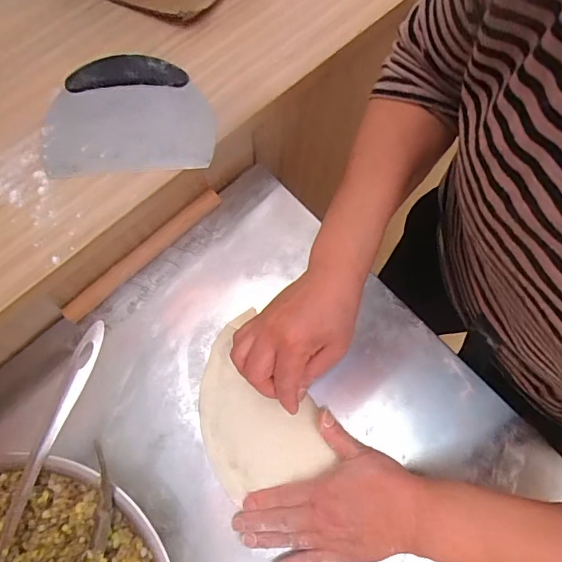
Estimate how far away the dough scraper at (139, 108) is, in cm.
41.6
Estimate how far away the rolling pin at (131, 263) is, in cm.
46.1
